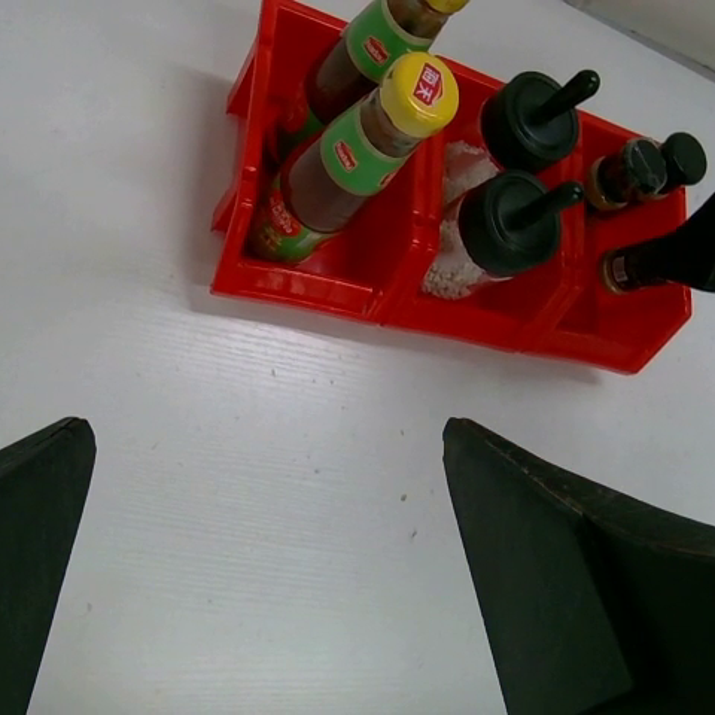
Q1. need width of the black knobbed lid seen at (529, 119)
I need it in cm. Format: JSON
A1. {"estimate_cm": 6.1}

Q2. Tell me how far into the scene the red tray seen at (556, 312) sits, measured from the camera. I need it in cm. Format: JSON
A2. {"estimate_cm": 41.4}

